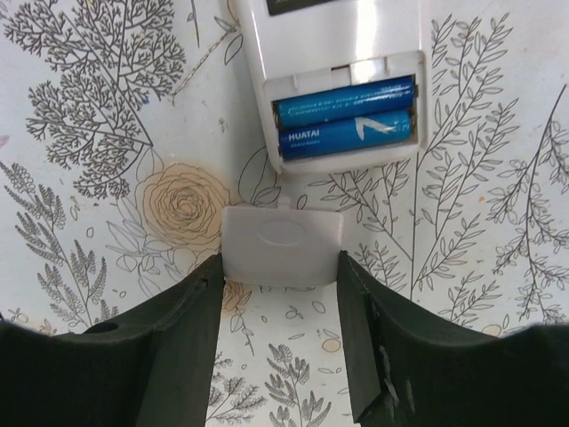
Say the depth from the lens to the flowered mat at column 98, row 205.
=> roughly 14.5 centimeters
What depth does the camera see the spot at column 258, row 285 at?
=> roughly 16.0 centimeters
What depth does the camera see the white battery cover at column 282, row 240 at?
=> roughly 13.9 centimeters
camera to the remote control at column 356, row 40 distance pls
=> roughly 9.8 centimeters
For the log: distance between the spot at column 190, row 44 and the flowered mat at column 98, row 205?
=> roughly 7.6 centimeters
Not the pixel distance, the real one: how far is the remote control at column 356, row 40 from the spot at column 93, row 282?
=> roughly 15.2 centimeters
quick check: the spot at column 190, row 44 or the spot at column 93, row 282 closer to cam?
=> the spot at column 190, row 44
